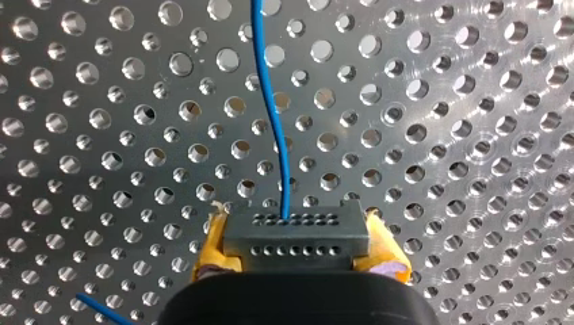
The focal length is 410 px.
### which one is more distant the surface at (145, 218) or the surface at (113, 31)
the surface at (145, 218)

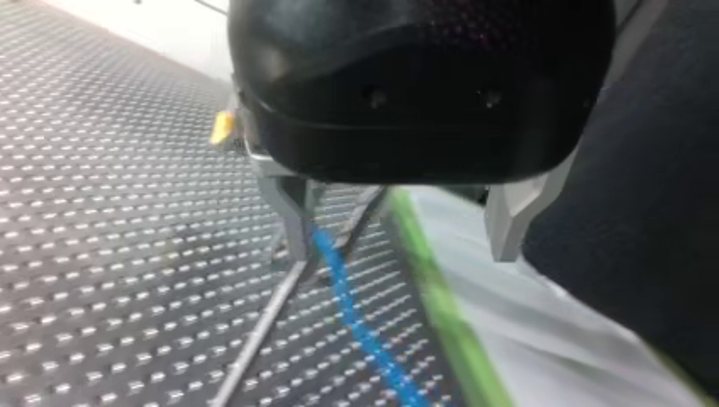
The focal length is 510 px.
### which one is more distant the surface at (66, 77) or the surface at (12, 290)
the surface at (66, 77)

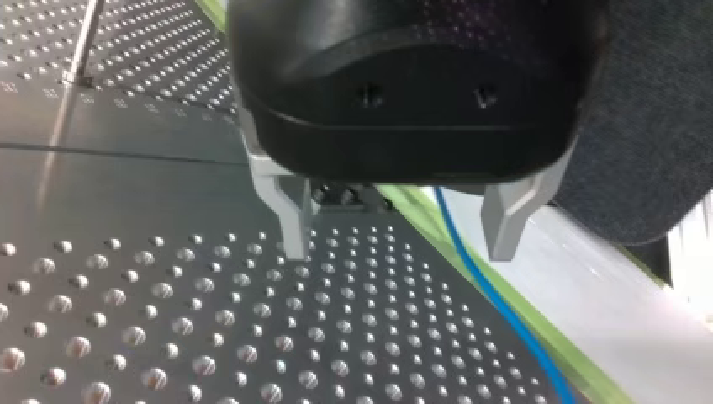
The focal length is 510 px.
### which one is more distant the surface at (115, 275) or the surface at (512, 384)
the surface at (512, 384)

